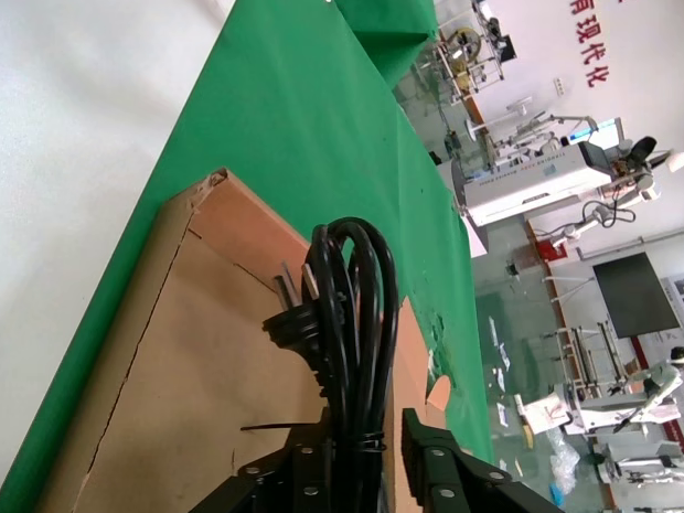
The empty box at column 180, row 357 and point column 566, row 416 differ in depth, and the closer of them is the empty box at column 180, row 357.
